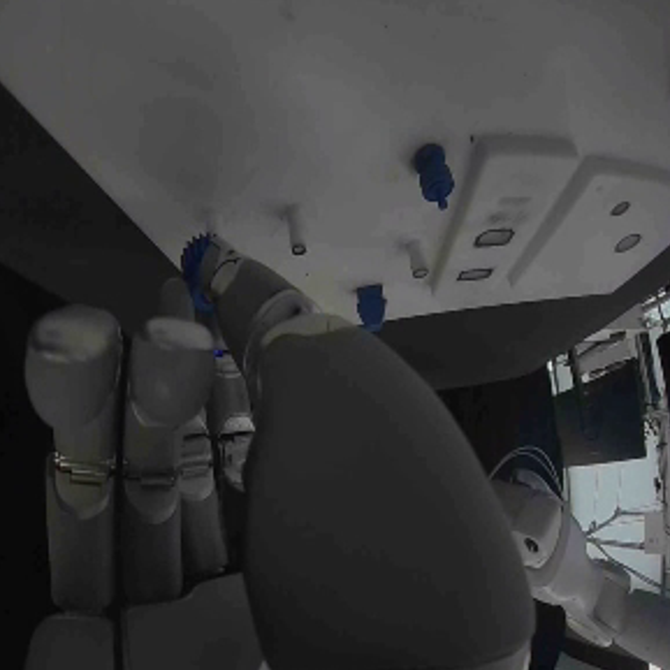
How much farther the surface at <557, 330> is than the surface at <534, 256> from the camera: 7.1 in.
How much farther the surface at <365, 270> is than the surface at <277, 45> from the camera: 5.0 in.
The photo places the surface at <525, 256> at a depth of 7.8 in.
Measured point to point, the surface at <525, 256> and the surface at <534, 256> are 0.3 in apart.
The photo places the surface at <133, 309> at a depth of 7.9 in.
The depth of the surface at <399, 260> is 8.0 in.
